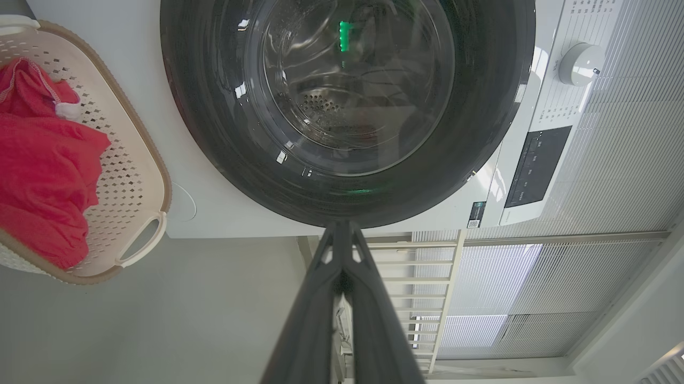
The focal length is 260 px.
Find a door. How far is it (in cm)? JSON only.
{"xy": [480, 133], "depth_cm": 36.4}
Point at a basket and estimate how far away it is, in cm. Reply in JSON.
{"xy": [133, 154], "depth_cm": 40.9}
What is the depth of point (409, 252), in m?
1.52
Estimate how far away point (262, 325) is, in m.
1.07
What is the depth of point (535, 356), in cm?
214.1
